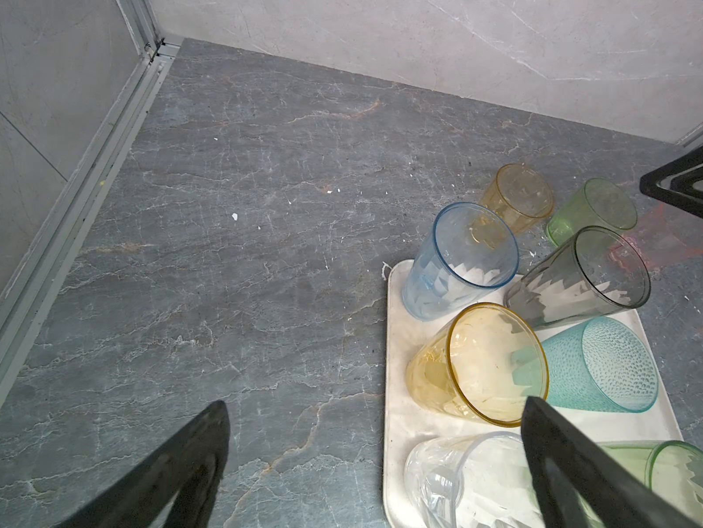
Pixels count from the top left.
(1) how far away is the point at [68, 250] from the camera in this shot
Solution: 368 millimetres
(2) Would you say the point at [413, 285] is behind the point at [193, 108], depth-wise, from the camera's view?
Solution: no
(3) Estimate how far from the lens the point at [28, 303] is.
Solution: 345 millimetres
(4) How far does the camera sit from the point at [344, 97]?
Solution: 517 millimetres
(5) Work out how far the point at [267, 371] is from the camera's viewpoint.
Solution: 328 millimetres
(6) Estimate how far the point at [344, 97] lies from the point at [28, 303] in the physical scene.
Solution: 487 millimetres
